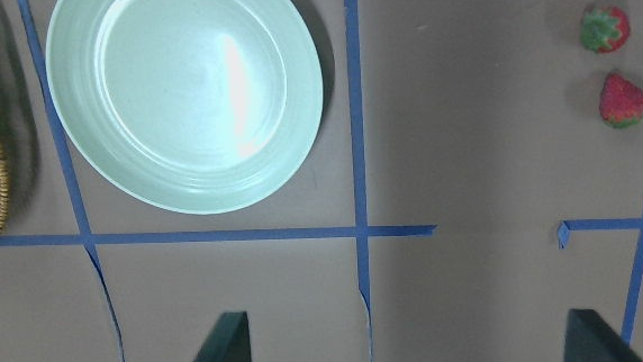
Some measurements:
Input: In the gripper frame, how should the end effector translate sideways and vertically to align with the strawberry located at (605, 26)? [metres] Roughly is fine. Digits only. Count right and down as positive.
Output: (0.14, -0.11)
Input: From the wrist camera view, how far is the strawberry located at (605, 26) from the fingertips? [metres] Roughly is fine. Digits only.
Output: 0.29
